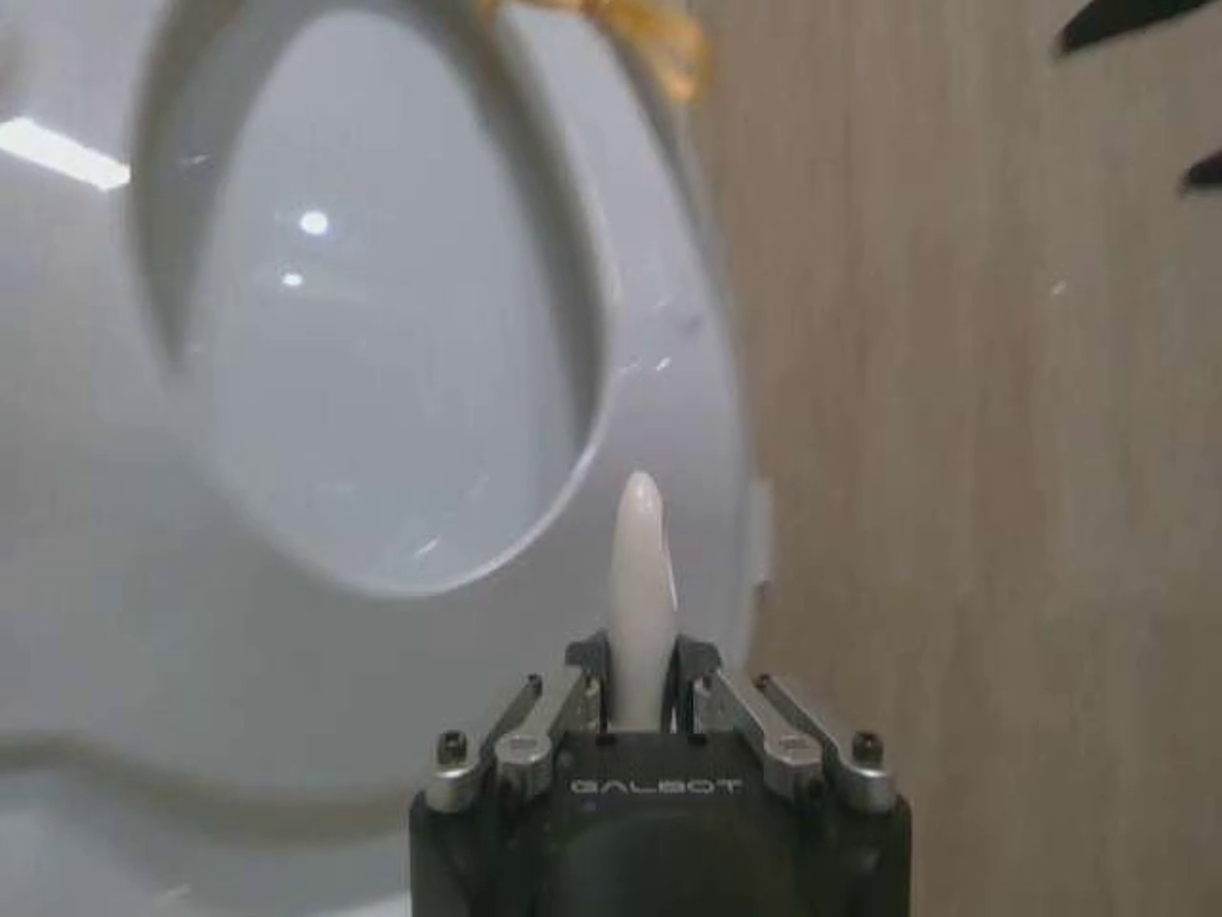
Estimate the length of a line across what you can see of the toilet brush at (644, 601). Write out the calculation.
Actual span ≈ 2.0 cm
Opposite edges: (611, 601), (676, 601)
Span in pixels = 676 - 611 = 65 px
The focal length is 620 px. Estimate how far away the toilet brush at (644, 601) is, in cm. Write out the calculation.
Depth = focal length · actual span / span in pixels = 620 · 2.0 / 65 = 19.1 cm
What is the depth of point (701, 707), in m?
0.17
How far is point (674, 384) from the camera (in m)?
0.33
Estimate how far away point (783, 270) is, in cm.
77.3
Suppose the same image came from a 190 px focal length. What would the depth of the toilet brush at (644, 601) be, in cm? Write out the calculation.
Depth = focal length · actual span / span in pixels = 190 · 2.0 / 65 = 5.8 cm
